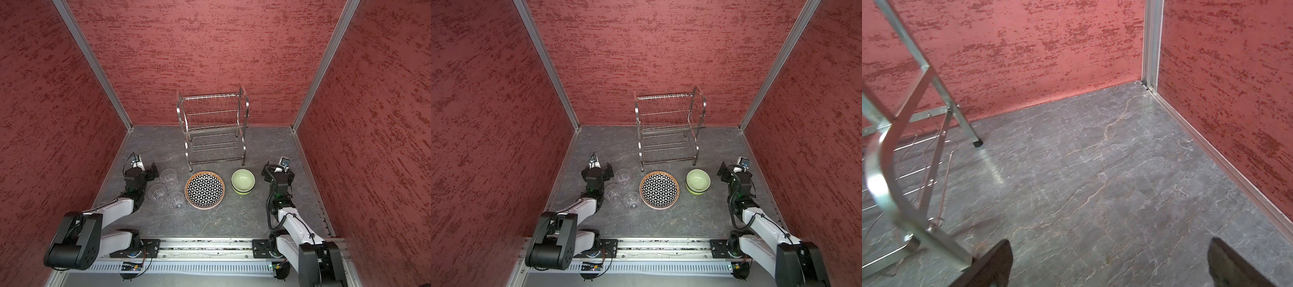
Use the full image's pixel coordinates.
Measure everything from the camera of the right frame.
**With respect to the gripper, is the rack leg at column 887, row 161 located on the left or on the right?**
left

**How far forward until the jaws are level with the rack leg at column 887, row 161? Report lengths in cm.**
7.8

